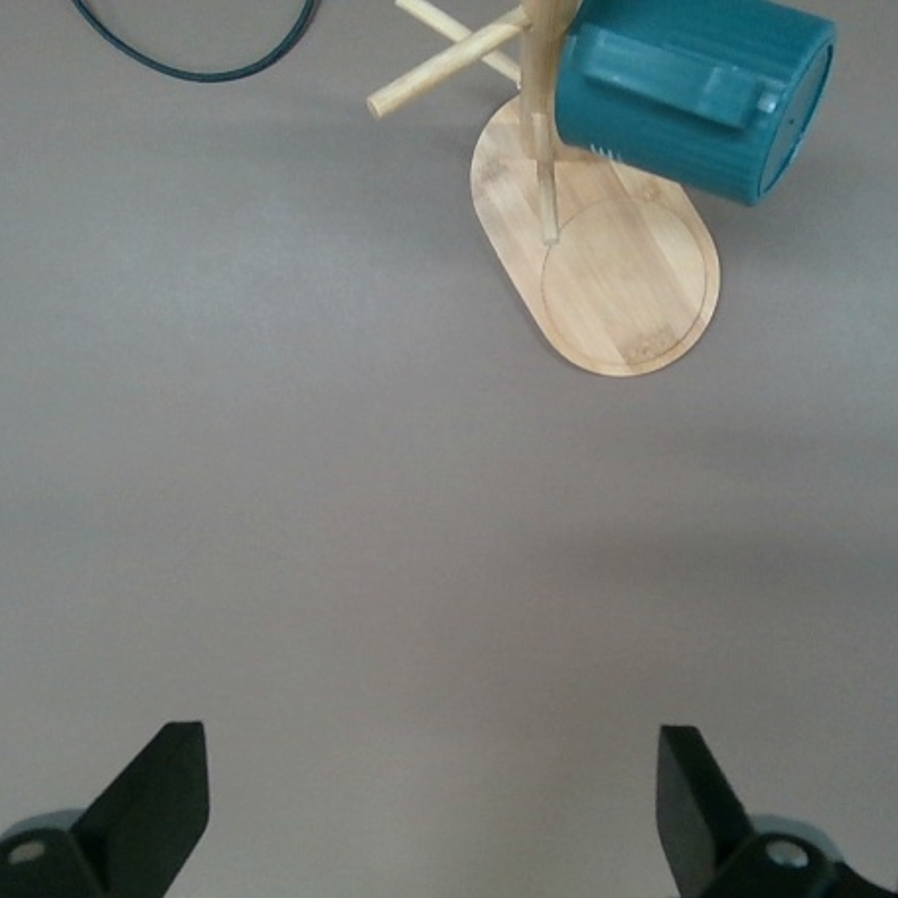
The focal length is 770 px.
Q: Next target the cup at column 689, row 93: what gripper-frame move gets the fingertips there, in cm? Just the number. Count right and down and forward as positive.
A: 9.2, -20.2, 15.2
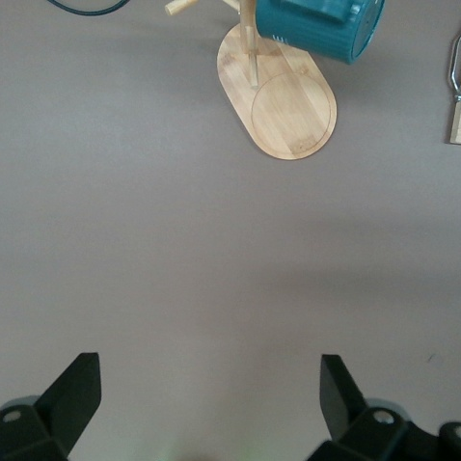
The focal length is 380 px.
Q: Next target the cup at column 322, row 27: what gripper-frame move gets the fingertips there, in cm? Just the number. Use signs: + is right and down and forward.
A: 8.8, -22.9, 18.0
